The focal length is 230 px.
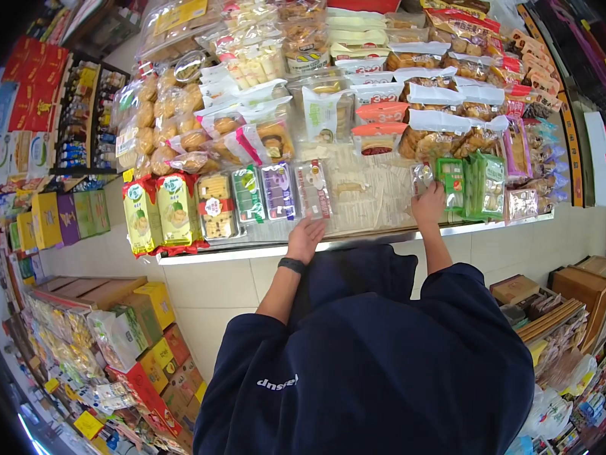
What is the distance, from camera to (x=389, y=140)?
57.4cm

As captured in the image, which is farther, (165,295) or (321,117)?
(165,295)

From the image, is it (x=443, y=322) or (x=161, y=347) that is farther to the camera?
(x=161, y=347)

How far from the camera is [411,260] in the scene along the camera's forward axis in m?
0.571

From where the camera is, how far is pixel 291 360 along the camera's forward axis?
277 millimetres

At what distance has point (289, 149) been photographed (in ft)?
2.051

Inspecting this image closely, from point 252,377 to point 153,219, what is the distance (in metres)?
0.543

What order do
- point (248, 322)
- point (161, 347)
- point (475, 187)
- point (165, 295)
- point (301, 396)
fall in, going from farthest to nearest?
point (165, 295)
point (161, 347)
point (475, 187)
point (248, 322)
point (301, 396)

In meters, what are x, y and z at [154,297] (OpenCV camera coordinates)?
(-1.161, 0.529, 1.477)

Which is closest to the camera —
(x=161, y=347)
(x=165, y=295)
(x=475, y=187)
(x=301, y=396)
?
(x=301, y=396)

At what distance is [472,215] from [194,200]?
84.0 cm

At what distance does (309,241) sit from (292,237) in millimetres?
58

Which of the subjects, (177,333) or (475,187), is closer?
(475,187)

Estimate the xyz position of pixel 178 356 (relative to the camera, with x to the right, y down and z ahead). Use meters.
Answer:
(-1.064, 1.069, 1.526)

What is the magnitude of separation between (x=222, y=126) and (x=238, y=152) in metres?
0.089

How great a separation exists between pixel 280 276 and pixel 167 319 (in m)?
1.624

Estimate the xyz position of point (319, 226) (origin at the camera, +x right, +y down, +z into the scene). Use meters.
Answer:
(0.047, -0.003, 0.656)

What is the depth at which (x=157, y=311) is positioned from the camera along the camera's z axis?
147.2cm

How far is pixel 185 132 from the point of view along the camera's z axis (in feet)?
1.822

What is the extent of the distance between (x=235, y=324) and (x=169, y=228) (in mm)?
385

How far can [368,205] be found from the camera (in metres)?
0.682

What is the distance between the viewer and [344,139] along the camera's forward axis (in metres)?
0.636

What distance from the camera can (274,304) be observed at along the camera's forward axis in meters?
0.461
